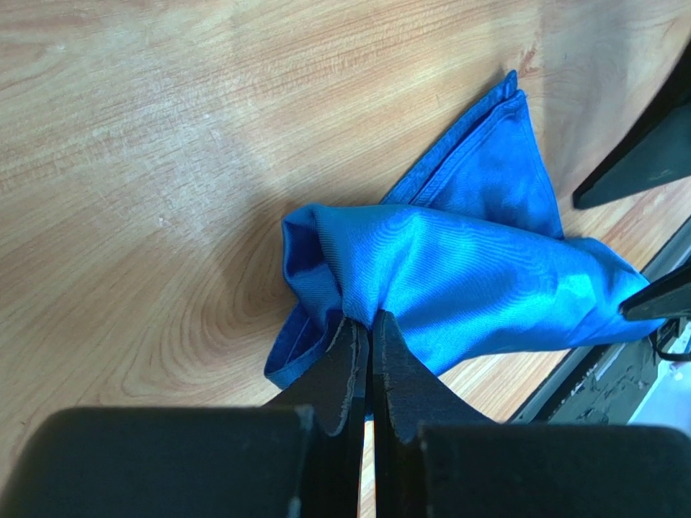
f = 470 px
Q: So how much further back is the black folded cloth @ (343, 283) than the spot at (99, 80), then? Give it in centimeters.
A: not in view
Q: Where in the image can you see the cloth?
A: (458, 276)
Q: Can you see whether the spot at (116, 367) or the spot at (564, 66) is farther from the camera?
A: the spot at (564, 66)
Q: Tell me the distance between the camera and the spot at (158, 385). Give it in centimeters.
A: ~14.4cm
